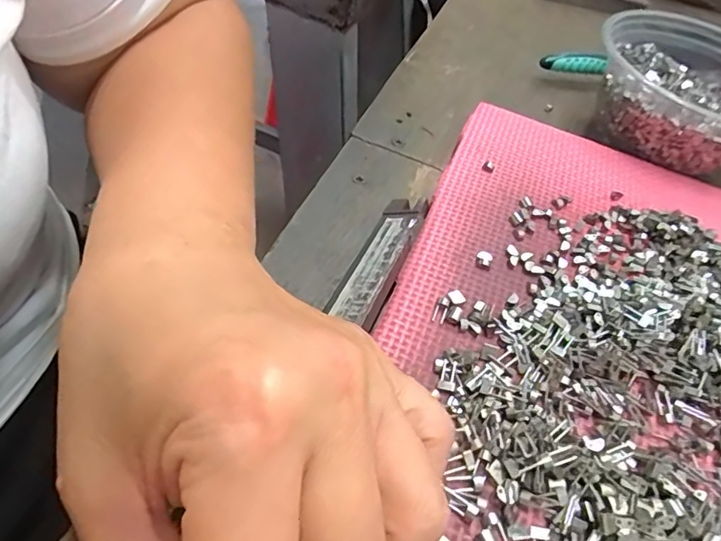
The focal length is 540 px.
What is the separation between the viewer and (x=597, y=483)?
183 mm

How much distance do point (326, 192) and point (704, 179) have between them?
239mm

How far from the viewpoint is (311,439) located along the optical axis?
0.358ft

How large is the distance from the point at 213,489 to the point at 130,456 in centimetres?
2.8

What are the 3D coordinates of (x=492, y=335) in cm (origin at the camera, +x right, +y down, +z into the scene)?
(5.4, 2.7, 21.9)

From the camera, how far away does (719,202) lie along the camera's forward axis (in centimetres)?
32.6

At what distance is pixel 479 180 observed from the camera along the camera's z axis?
0.286m

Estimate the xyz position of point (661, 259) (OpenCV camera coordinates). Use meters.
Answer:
(0.149, -0.006, 0.265)

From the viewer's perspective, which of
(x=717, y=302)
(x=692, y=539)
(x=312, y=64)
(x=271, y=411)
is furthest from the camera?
(x=312, y=64)

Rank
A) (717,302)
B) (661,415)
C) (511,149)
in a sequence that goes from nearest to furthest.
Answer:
(661,415), (717,302), (511,149)

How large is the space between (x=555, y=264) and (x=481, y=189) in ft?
0.189

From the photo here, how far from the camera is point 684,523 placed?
17.7 centimetres

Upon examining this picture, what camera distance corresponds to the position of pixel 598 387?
210 millimetres

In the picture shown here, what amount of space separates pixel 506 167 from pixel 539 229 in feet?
0.151

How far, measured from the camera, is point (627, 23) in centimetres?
36.5

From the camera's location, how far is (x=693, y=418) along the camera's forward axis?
0.687 ft

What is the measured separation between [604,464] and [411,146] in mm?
203

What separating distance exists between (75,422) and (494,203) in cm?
21.4

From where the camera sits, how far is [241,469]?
99mm

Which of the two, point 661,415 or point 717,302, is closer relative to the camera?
point 661,415

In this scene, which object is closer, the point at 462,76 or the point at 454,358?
the point at 454,358

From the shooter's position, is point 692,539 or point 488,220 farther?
point 488,220

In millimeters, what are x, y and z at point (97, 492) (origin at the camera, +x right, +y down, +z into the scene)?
(-58, 49, 118)
